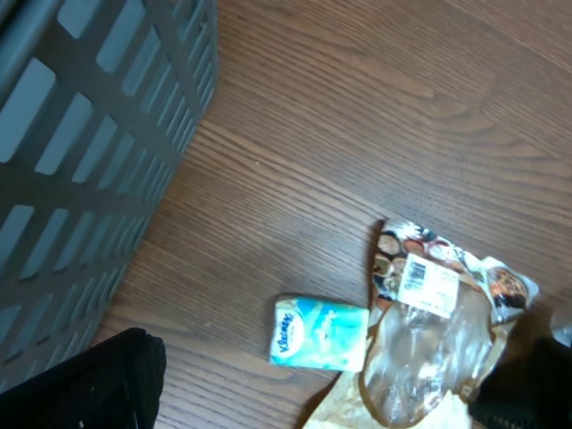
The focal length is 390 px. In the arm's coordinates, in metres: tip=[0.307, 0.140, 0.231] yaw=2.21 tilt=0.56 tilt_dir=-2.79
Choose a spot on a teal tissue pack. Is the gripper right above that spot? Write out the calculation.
Teal tissue pack: pixel (321, 327)
Spot straight below the gripper: (287, 277)
Gap right in the picture ≈ 0.026 m
Gap up in the picture ≈ -0.037 m
Picture right, in the arm's axes = (cos(yaw), sin(yaw)) = (cos(2.21), sin(2.21)) = (-0.597, 0.803)
Picture up, in the arm's axes = (-sin(yaw), cos(yaw)) = (-0.803, -0.597)
Move = gap right * picture right + gap up * picture up = 0.026 * (-0.597, 0.803) + (-0.037) * (-0.803, -0.597) = (0.014, 0.043) m
New position = tip + move = (0.307, 0.140) + (0.014, 0.043) = (0.321, 0.183) m
Length of the move = sqrt(0.014^2 + 0.043^2) = 0.045 m
Lined up (within 0.02 m)? 0.045 >= 0.02, so no
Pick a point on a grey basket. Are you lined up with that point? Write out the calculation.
Grey basket: pixel (104, 67)
Spot straight below the gripper: (287, 277)
Gap right in the picture ≈ -0.073 m
Gap up in the picture ≈ 0.086 m
Picture right, in the arm's axes = (cos(yaw), sin(yaw)) = (cos(2.21), sin(2.21)) = (-0.597, 0.803)
Picture up, in the arm's axes = (-sin(yaw), cos(yaw)) = (-0.803, -0.597)
Move = gap right * picture right + gap up * picture up = -0.073 * (-0.597, 0.803) + 0.086 * (-0.803, -0.597) = (-0.025, -0.110) m
New position = tip + move = (0.307, 0.140) + (-0.025, -0.110) = (0.282, 0.030) m
Length of the move = sqrt((-0.025)^2 + (-0.110)^2) = 0.113 m
Lined up (within 0.02 m)? 0.113 >= 0.02, so no
